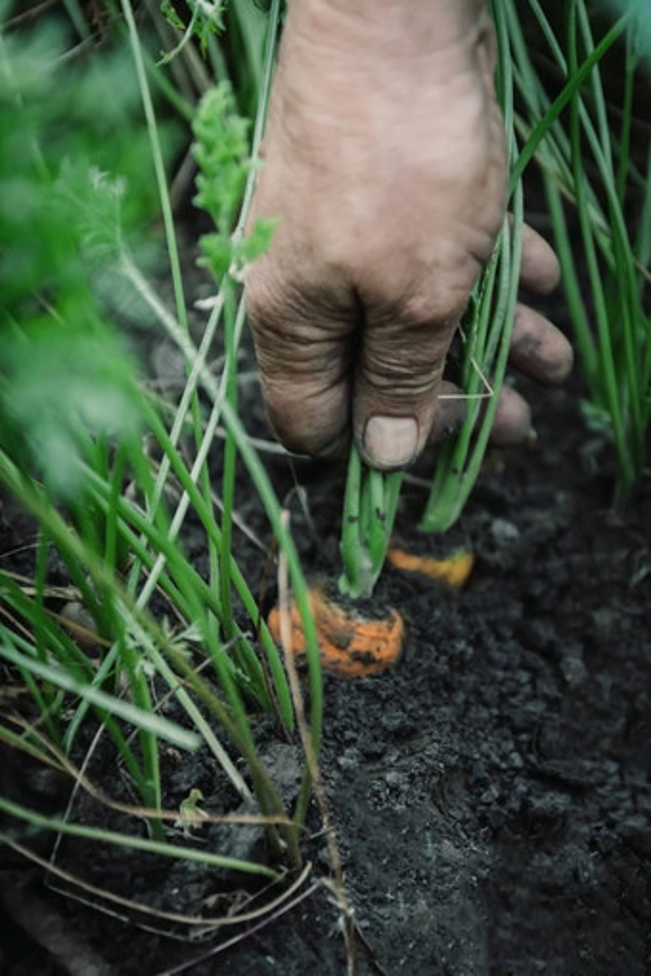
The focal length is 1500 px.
Please report the distance between the lens and the plant root @ x=345, y=638. Report lengths in mm. Answer: 458 millimeters
What's the camera depth reading for the spot at x=460, y=152 in mm? Answer: 373 millimeters
Quick check: how far is the spot at x=460, y=152 from the plant root @ x=345, y=638 in mm? Answer: 157 millimeters
